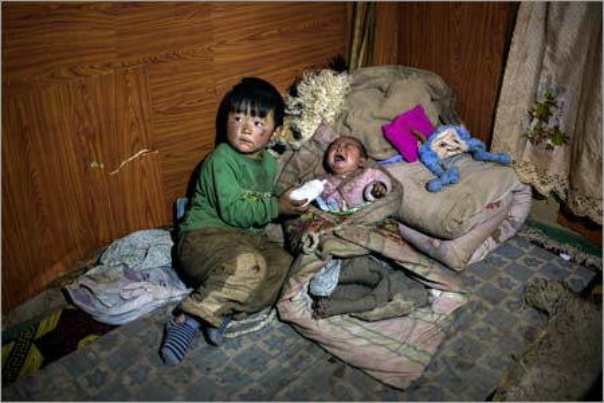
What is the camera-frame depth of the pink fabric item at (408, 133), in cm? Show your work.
Edges: (392, 146), (430, 120)
Physical size parallel to the image plane ≈ 25.3 cm
Size in the image = √((430 − 392)² + (146 − 120)²) = 46 px
Focal length ≈ 520 px
Depth = focal length × physical size ÷ size in the image = 520 × 25.3 ÷ 46 = 286.0 cm
